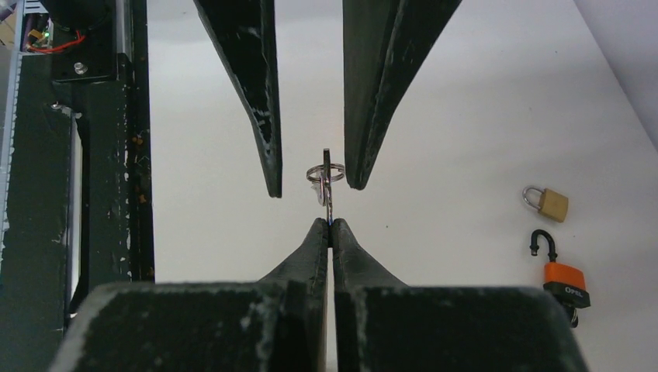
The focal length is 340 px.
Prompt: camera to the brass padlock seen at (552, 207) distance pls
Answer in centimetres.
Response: The camera is 42.6 cm from the brass padlock seen at (552, 207).

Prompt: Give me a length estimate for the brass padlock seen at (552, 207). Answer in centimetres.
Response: Somewhere around 5.8 cm.

